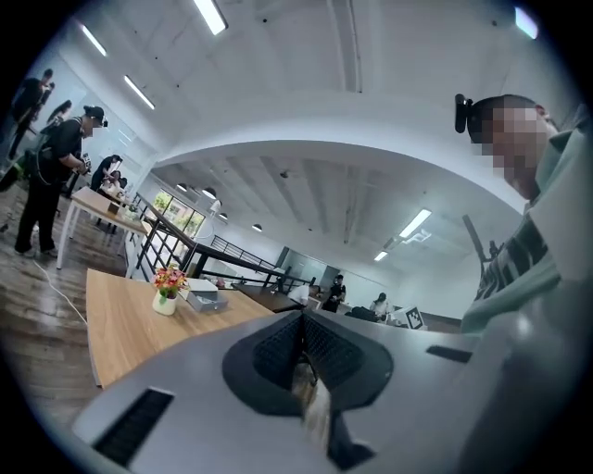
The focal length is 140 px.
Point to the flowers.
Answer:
(168, 292)

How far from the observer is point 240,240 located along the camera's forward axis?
7.34 metres

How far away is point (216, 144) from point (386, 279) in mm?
6807

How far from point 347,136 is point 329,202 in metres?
3.42

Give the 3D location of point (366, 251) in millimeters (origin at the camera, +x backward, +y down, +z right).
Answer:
(-5868, 542, 3005)

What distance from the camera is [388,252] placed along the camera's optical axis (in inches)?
155.55

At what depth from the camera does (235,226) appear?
7.66 meters

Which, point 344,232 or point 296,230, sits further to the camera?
point 296,230

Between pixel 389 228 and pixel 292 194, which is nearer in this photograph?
pixel 389 228

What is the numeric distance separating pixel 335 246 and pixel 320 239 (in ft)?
2.67

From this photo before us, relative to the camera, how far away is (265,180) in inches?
191.31

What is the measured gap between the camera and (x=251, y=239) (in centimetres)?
722.2

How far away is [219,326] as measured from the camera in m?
0.59

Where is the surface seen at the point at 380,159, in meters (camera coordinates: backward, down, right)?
(-0.887, -0.602, 0.614)

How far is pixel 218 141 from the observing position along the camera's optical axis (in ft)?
5.34

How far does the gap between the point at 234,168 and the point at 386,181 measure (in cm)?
471.8

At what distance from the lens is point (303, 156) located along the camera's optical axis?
1223 mm

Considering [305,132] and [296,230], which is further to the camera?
[296,230]
